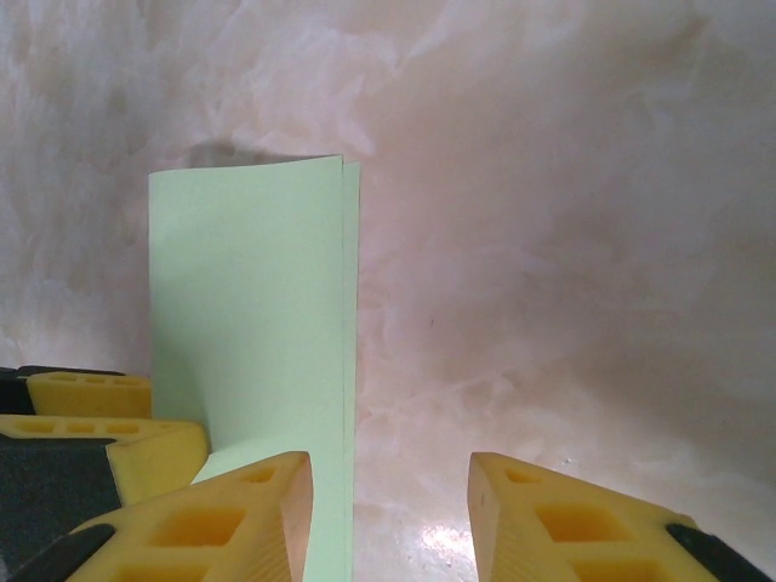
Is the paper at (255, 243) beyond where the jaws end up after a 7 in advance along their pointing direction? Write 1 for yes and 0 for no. 0
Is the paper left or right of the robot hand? For the paper, it's left.
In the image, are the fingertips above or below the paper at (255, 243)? The fingertips appear below the paper at (255, 243) in the image.
